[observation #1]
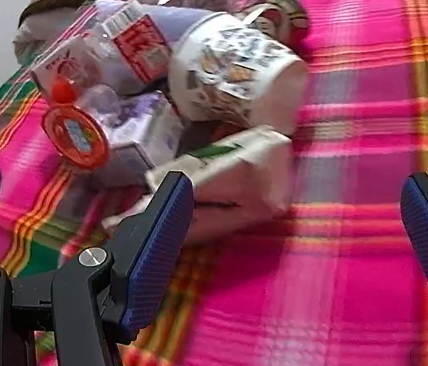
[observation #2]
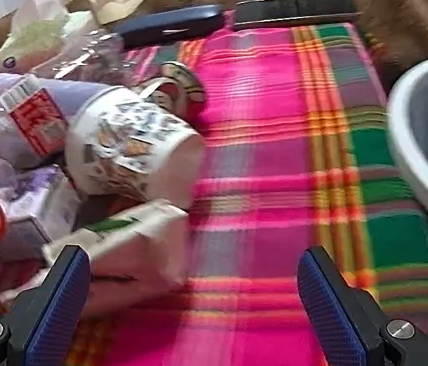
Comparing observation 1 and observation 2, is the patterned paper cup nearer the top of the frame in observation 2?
No
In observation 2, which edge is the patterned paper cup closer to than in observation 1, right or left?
Left
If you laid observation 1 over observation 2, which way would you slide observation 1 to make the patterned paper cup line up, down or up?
Down
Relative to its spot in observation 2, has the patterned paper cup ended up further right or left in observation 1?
Right
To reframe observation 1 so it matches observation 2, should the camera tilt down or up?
Up
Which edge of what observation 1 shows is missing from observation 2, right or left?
Left
